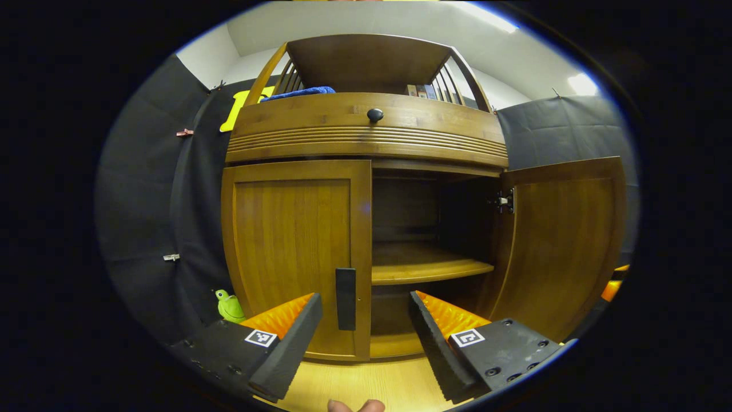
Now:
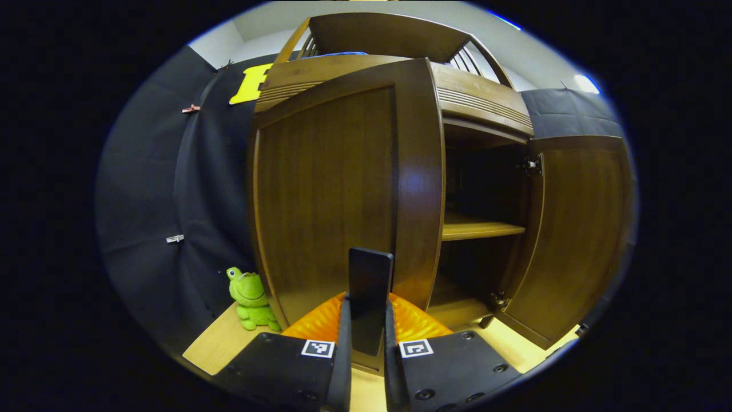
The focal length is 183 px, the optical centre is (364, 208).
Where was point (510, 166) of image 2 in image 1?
[482, 201]
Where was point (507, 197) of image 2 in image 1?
[479, 233]
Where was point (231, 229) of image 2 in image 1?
[222, 252]
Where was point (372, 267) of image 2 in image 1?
moved
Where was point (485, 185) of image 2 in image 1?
[460, 219]
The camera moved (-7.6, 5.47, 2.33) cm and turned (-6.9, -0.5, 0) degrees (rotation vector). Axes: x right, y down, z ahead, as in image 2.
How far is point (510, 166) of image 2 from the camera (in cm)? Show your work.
Match in image 1: (482, 201)
Lens distortion: too large to triangulate
Depth by eye ~ 33.0 cm
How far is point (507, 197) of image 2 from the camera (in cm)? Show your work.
Match in image 1: (479, 233)
Lens distortion: too large to triangulate
Depth by eye ~ 35.3 cm
